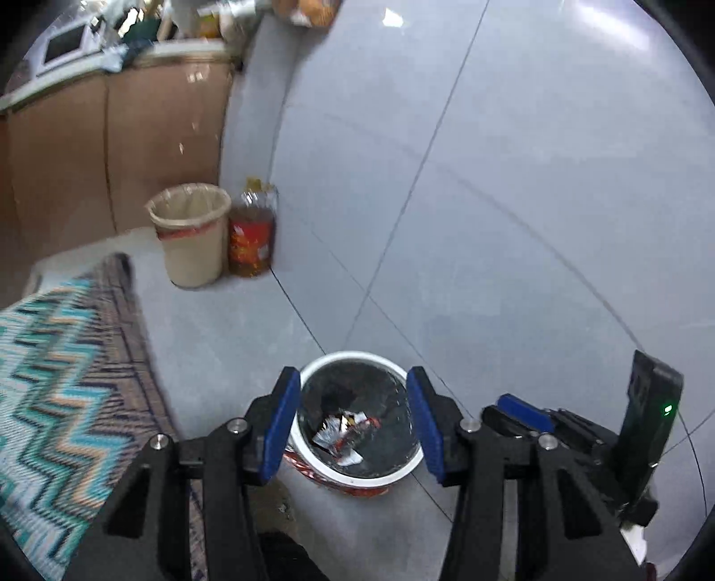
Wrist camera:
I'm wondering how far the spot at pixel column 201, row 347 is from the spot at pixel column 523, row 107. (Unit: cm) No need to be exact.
89 cm.
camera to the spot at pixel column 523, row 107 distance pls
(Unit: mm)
234 mm.
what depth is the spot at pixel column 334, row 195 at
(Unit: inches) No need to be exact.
23 in.
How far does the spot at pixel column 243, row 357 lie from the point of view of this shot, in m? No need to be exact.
0.72 m.
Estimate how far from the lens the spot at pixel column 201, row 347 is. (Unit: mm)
697 mm.
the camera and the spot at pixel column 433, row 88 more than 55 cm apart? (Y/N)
N.
